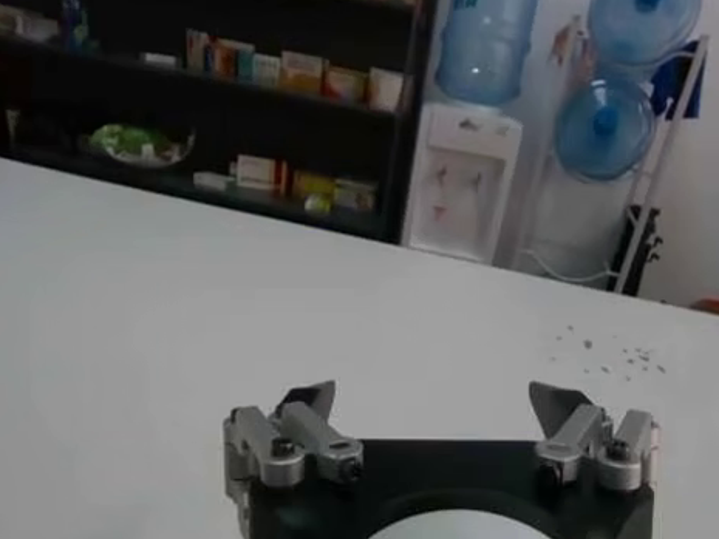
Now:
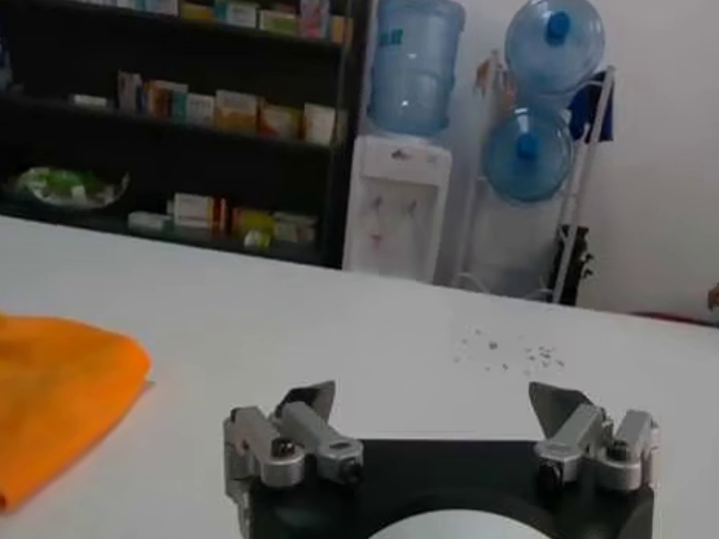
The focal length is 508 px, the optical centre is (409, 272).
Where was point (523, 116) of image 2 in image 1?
[600, 89]
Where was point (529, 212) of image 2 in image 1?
[599, 190]
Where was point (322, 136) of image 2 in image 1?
[388, 102]
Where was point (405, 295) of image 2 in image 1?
[488, 281]
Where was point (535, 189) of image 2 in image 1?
[608, 166]
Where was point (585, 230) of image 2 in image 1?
[656, 212]
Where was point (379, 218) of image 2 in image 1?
[442, 190]
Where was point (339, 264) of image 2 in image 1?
[398, 235]
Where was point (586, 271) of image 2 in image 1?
[653, 254]
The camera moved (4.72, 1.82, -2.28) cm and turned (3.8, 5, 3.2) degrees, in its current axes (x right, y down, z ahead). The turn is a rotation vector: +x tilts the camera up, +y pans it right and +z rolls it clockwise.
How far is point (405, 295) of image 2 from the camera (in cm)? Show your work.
Match in image 1: (488, 281)
Lens distortion: small
Without the rotation = (488, 281) rotated by (-3.8, -5, -3.2) degrees = (445, 311)
Parallax in x = 445 - 405 = 40 px
Pixels from centre = 445 - 409 = 36 px
Depth = (focal length * move right - pixels from centre * move ahead) / parallax = (508 * 4.72 - 36 * (-2.28)) / 40 = (2397.76 - (-82.08)) / 40 = 2479.84 / 40 = 62.0 cm
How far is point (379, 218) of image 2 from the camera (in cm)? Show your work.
Match in image 1: (442, 190)
Lens distortion: small
Without the rotation = (442, 190) rotated by (-3.8, -5, -3.2) degrees = (394, 224)
Parallax in x = 394 - 379 = 15 px
Pixels from centre = 394 - 409 = -15 px
Depth = (focal length * move right - pixels from centre * move ahead) / parallax = (508 * 4.72 - (-15) * (-2.28)) / 15 = (2397.76 - 34.2) / 15 = 2363.56 / 15 = 157.6 cm
